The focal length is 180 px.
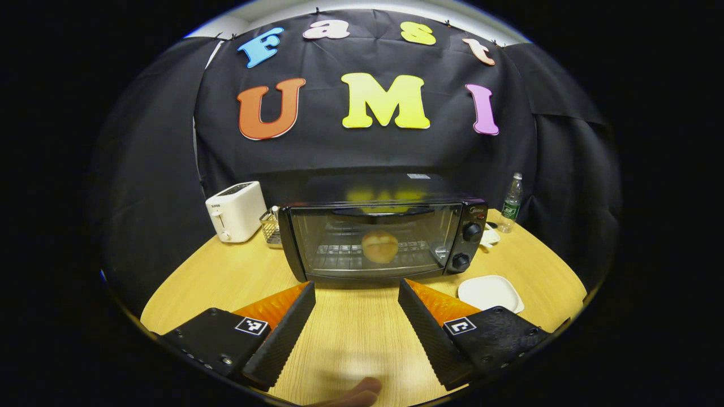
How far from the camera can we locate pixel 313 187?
1.092 ft

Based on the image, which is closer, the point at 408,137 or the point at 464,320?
the point at 464,320

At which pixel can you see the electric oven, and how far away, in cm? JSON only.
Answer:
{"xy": [381, 232], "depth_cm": 26.2}

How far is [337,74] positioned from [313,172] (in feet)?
1.514

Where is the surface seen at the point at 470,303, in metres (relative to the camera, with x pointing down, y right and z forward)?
(0.191, 0.194, 0.230)

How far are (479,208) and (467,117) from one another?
584 millimetres

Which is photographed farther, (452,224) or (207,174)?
(207,174)

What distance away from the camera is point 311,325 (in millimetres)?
222

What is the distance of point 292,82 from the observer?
512 mm

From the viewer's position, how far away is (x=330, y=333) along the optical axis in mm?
209

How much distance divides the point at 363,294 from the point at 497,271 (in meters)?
0.299

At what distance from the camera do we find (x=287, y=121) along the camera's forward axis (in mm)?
561

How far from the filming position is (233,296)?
253mm

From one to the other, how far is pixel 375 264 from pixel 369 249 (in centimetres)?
3.7

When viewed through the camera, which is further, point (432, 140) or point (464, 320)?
point (432, 140)

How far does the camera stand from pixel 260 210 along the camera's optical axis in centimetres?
54.7

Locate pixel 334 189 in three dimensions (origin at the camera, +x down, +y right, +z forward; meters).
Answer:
(-0.036, -0.044, 0.313)

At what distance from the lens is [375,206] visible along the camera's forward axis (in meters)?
0.231
